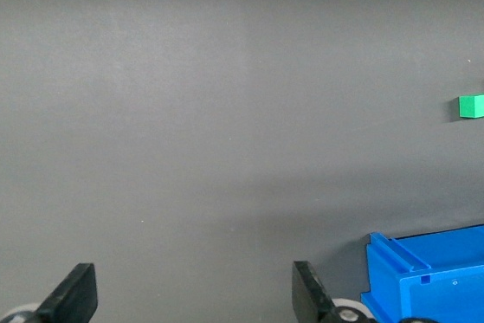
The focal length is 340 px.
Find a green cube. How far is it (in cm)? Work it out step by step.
Position in the image: (475, 104)
Opposite edges: (473, 95), (476, 118)
Span in pixels = sqrt((476 - 473)^2 + (118 - 95)^2) = 23 px
True span ≈ 3.8 cm
Distance from the camera = focal length * true span / span in pixels = 340 * 3.8 / 23 = 56.2 cm
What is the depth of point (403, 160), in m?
0.579
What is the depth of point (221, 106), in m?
0.563
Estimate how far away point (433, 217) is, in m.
0.596
